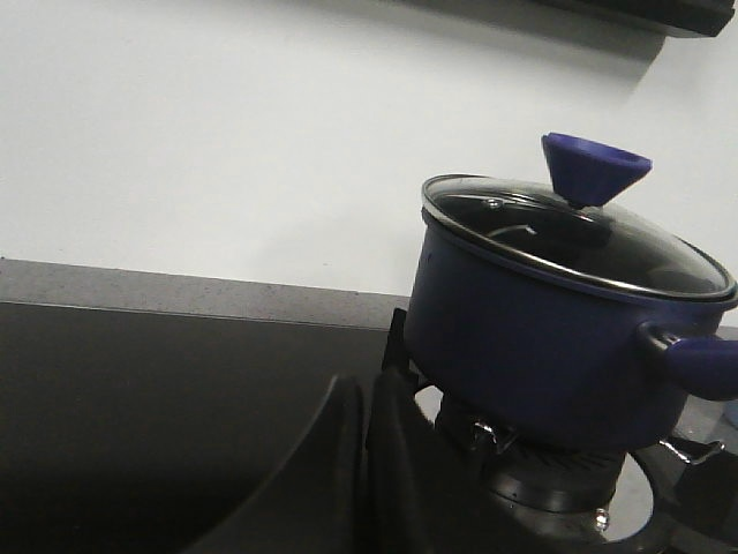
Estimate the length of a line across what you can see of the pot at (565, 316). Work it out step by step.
True span ≈ 16.4 cm
Edge pixels: (559, 445), (600, 144)
Span in pixels = √((600 - 559)² + (445 - 144)²) = 304 px
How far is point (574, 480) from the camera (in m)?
0.305
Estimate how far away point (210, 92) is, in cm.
49.6
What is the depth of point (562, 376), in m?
0.260
